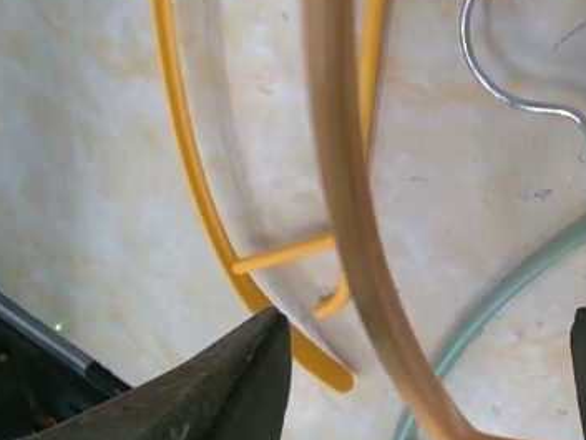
Question: Compute the depth of point (332, 407) in camera coordinates.
(A) 20.6cm
(B) 34.0cm
(C) 56.2cm
(D) 12.5cm
Answer: B

Question: What's the z-distance of point (27, 97) from the camera?
(A) 23.8cm
(B) 14.7cm
(C) 38.4cm
Answer: C

Question: Give me the depth of point (243, 392).
(A) 18.1cm
(B) 11.5cm
Answer: B

Question: What margin of depth does point (117, 299) have over point (224, 273)?
(A) 13.3cm
(B) 9.5cm
Answer: B

Question: How far does point (274, 50) lie from the point of view of this shot?
(A) 65.0cm
(B) 42.6cm
(C) 27.9cm
Answer: C

Question: From this vantage point, how far off is point (283, 286)?
(A) 20.0cm
(B) 32.7cm
Answer: B

Question: Quick check: how far is point (243, 392) from point (27, 97)?
(A) 16.5cm
(B) 56.9cm
(C) 30.7cm
Answer: C

